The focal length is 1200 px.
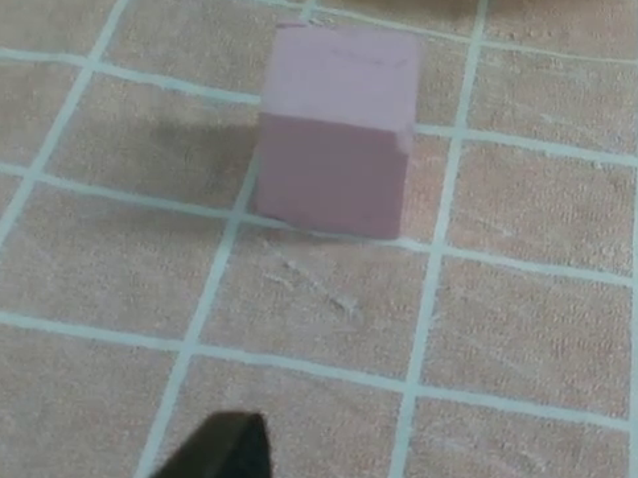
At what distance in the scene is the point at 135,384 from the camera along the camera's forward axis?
0.835 feet

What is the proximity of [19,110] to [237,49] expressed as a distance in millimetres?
59

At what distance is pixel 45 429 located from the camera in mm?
247

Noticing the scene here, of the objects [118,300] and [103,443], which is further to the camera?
[118,300]

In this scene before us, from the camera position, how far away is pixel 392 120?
0.26m

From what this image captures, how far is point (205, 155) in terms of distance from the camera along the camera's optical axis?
0.30 metres

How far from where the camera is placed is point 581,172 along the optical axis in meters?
0.30

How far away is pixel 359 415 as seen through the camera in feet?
0.82

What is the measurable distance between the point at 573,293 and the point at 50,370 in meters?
0.12

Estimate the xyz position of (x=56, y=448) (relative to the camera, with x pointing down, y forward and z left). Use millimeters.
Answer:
(41, 244, 51)

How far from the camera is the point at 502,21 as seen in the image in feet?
1.12

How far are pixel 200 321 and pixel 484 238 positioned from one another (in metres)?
0.07

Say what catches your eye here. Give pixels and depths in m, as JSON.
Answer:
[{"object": "pink cube", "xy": [341, 127], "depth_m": 0.260}]

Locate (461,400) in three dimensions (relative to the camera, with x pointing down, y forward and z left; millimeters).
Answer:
(34, 253, -30)

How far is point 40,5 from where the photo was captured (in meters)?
0.34

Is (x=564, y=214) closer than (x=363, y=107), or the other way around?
(x=363, y=107)

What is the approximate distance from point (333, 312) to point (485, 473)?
0.05 meters

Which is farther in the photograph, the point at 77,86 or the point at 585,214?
the point at 77,86
